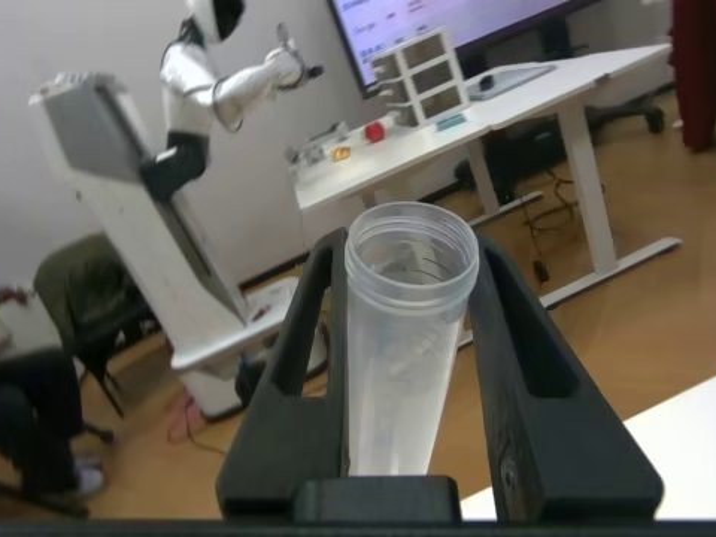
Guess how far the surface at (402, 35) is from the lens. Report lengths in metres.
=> Estimated at 2.551 metres.
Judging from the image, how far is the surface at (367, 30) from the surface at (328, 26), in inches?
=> Roughly 16.5 inches in a straight line.
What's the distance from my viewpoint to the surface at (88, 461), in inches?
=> Approximately 73.1 inches.
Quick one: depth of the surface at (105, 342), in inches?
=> Maybe 96.9 inches.
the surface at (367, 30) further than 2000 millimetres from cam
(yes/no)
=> yes
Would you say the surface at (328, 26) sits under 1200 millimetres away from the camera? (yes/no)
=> no
